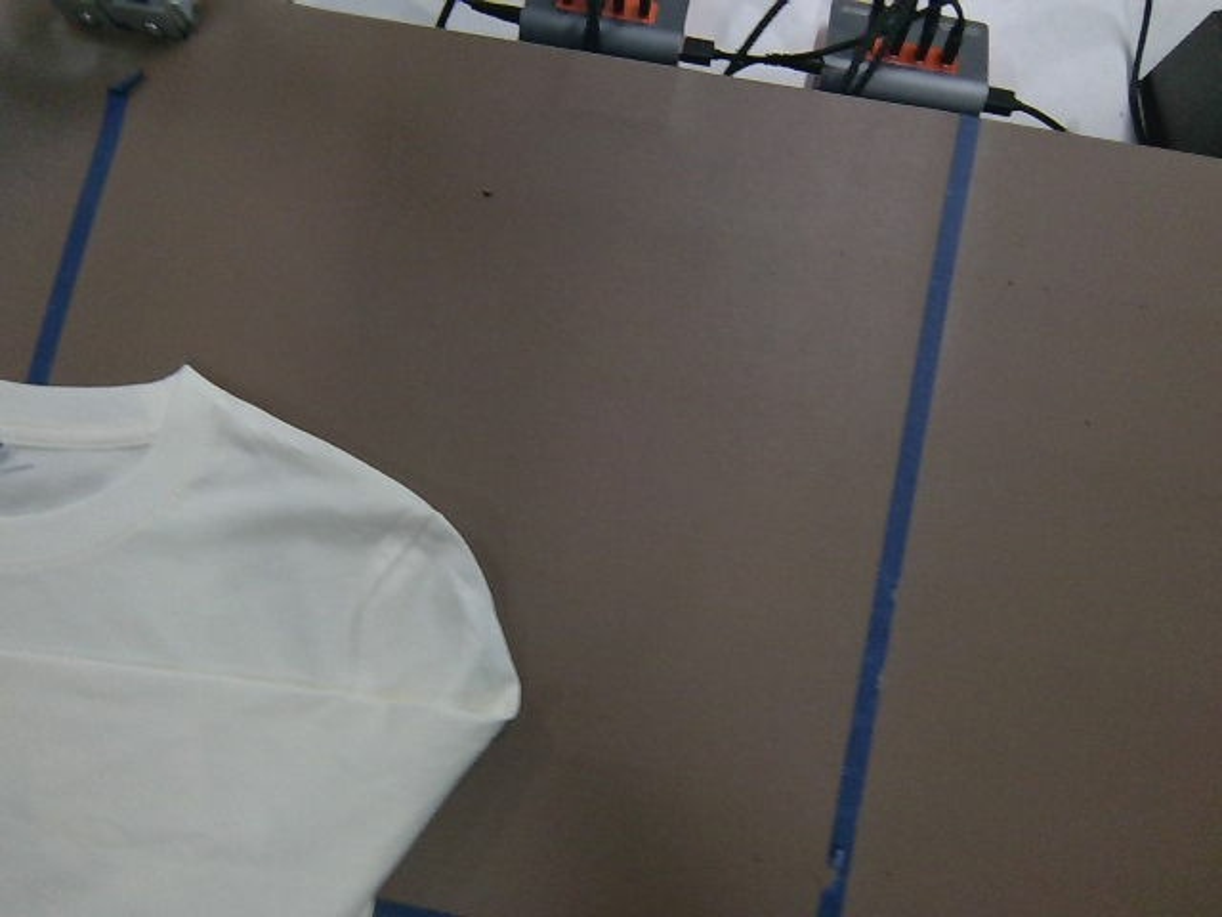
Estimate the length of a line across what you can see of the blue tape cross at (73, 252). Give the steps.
Physical size ≈ 15.3 cm
Edge pixels: (33, 383), (127, 78)
Size in pixels = √((127 − 33)² + (383 − 78)²) = 319 px
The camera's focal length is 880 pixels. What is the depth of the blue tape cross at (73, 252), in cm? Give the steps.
Depth = focal length × physical size / size in pixels = 880 × 15.3 / 319 = 42.2 cm
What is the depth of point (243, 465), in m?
0.40
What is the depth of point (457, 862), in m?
0.38
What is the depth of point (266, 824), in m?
0.38
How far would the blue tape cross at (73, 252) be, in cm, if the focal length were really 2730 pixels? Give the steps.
Depth = focal length × physical size / size in pixels = 2730 × 15.3 / 319 = 130.9 cm
